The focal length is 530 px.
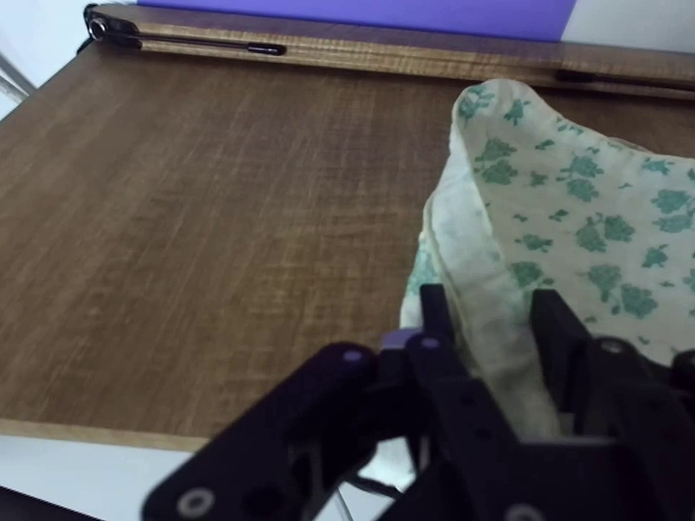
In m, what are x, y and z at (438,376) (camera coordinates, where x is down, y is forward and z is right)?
(0.024, 0.107, 0.019)

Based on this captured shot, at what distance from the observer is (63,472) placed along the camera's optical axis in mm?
309

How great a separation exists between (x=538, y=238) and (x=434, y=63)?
144 mm

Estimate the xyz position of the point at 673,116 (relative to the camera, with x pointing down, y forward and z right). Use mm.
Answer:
(-80, 280, 181)

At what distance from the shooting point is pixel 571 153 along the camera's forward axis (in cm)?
22.4

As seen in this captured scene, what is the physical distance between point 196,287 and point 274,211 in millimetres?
48

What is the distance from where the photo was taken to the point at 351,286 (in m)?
0.19

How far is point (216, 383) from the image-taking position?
6.39 inches

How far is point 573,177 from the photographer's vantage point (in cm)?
21.8

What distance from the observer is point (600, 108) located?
285mm

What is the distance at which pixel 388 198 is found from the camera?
0.23 meters

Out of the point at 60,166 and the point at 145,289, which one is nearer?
the point at 145,289

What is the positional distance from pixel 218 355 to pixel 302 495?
81mm

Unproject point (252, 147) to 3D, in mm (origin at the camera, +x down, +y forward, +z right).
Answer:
(-53, 254, -44)

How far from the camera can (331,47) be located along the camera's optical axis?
0.30 meters

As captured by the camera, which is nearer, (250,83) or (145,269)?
(145,269)

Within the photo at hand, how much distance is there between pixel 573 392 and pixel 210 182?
0.17 m

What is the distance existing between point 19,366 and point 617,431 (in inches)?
6.50

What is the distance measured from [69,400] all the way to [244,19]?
24.4cm

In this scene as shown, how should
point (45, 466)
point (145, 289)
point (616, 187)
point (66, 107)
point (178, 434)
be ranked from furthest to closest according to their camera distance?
1. point (45, 466)
2. point (66, 107)
3. point (616, 187)
4. point (145, 289)
5. point (178, 434)

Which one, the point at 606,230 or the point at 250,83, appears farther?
the point at 250,83

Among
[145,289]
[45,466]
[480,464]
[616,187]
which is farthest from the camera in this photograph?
[45,466]

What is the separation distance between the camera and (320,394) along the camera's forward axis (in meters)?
0.11
